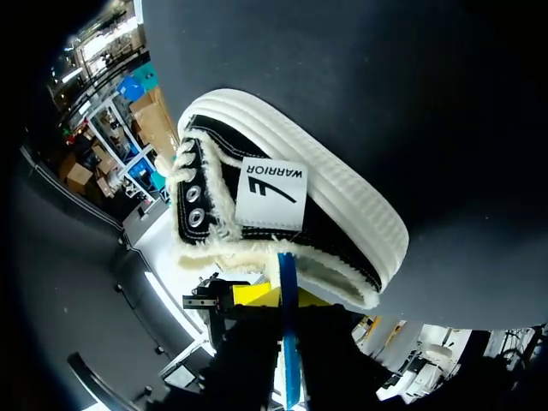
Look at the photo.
From the camera's viewpoint, the closer of the point at (x=318, y=152) and the point at (x=302, y=358) is the point at (x=302, y=358).
The 3D distance between the point at (x=359, y=242) and the point at (x=218, y=244) comes to 8cm.
Along the camera's viewing axis, the point at (x=377, y=278) is 9cm out.
In camera coordinates, the point at (x=359, y=242) has a depth of 9cm.
The camera's distance to the point at (x=338, y=144) comes out to 10cm.
In the real scene, the point at (x=377, y=278) and the point at (x=258, y=235) are separated by 7cm, point to point.
The z-distance from the camera to the point at (x=258, y=235) is 9cm.
